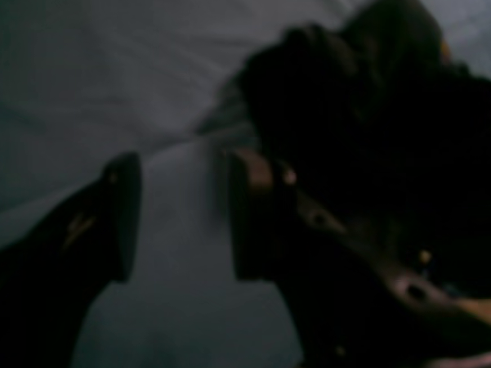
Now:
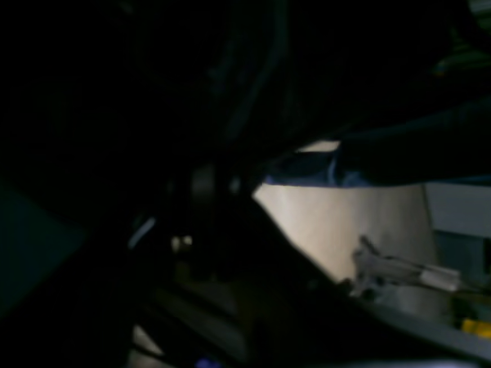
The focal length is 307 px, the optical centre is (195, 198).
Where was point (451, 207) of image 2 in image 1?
out of view
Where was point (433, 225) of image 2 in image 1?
out of view
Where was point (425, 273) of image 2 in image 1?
out of view
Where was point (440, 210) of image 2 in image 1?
out of view
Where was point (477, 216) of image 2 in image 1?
out of view
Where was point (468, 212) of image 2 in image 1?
out of view
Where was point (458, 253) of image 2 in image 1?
out of view
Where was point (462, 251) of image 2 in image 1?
out of view
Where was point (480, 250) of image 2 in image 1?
out of view
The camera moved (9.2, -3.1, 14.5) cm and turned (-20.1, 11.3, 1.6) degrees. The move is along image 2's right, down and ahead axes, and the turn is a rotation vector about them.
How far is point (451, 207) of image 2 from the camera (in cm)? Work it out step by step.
Same point in image 1: out of view, so can't triangulate
Depth by eye ≈ 253.1 cm
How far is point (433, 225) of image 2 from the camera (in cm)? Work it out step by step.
Same point in image 1: out of view, so can't triangulate
Depth by eye ≈ 275.8 cm
